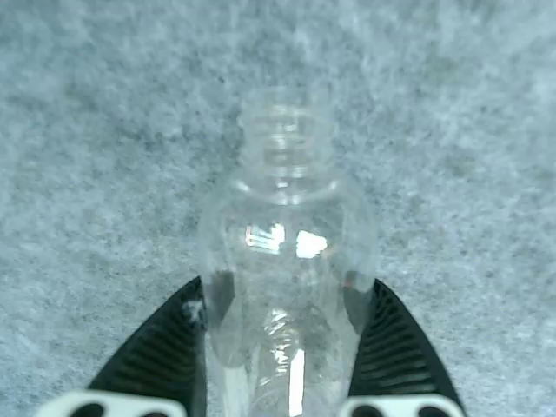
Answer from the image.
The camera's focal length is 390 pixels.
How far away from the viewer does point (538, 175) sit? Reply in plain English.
About 93 mm.
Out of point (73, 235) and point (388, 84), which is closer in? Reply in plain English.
Point (388, 84) is in front.
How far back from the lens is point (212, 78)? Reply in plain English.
Looks like 93 mm.
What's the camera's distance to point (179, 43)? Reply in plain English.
It's roughly 90 mm from the lens.
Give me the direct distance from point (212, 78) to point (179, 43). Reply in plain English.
Roughly 10 mm in a straight line.
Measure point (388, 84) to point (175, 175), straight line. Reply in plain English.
Estimated: 61 mm.
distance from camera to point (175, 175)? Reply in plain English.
About 109 mm from the camera.
